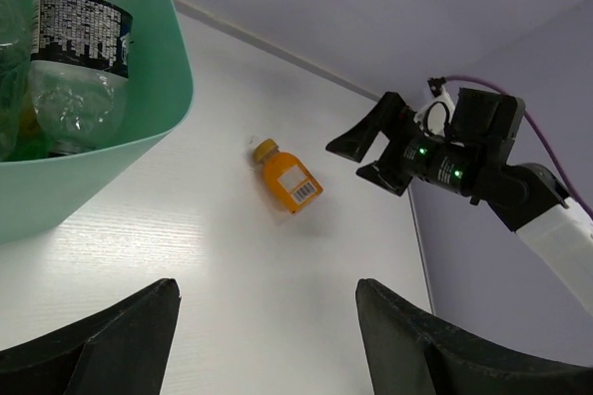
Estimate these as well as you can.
The depth of the bin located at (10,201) is 232 millimeters.
The side-to-side move that centers the gripper on the bin is 156 millimeters left.
